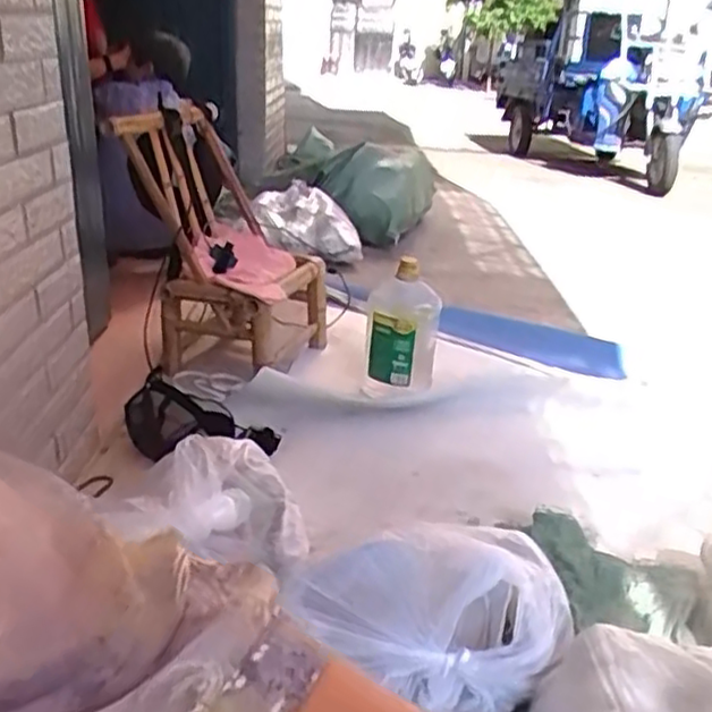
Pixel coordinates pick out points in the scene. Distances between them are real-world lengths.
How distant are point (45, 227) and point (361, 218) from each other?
1.827 m

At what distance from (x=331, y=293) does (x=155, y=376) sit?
827mm

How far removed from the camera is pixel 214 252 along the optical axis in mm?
1894

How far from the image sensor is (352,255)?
107.12 inches

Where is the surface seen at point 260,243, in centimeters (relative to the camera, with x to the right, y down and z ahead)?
(-25.0, -29.4, 197.6)

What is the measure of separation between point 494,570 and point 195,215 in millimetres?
1348

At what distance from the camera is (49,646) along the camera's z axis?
0.232 m

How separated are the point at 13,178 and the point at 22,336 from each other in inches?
9.12

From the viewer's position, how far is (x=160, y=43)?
8.749 feet

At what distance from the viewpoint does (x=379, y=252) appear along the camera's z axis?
2.907m

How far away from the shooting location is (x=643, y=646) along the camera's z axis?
0.857 metres

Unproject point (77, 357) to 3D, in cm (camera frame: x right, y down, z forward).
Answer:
(-48.1, 0.3, 130.9)

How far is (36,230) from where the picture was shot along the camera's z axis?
118.3 centimetres

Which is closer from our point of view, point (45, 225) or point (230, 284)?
point (45, 225)

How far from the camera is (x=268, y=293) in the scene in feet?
5.638

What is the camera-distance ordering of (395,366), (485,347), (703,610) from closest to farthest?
(703,610) < (395,366) < (485,347)

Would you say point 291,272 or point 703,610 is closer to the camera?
point 703,610

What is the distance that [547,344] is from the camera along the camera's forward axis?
2.153 metres

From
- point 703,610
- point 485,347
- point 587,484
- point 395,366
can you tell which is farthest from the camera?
point 485,347

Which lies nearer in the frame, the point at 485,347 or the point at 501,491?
the point at 501,491

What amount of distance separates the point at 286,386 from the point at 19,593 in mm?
1493

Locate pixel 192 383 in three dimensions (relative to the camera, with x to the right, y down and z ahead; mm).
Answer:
(-387, 66, 1791)

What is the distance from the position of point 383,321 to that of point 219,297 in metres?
0.381
